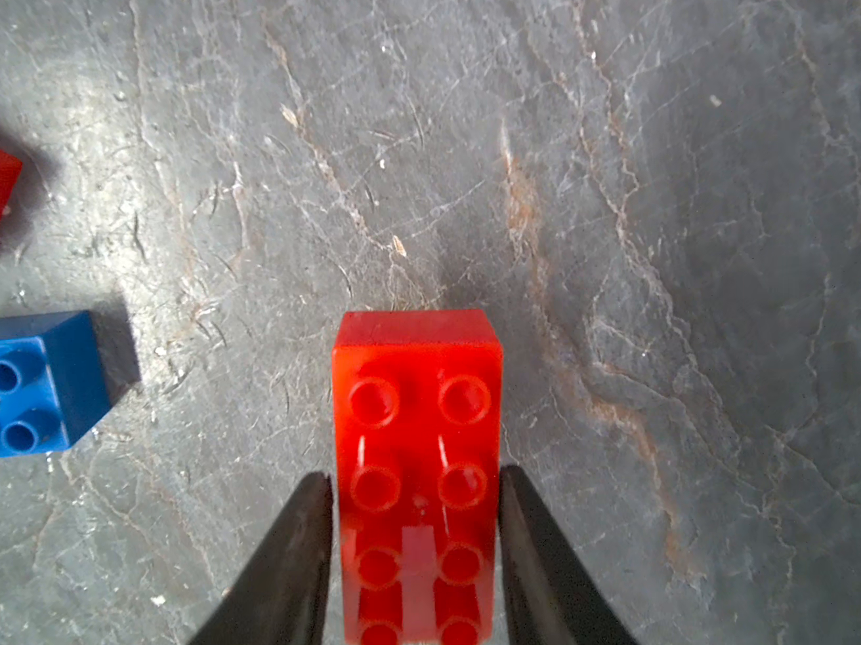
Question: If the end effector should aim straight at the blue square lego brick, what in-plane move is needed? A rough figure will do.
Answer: left: 0.10 meters / up: 0.01 meters

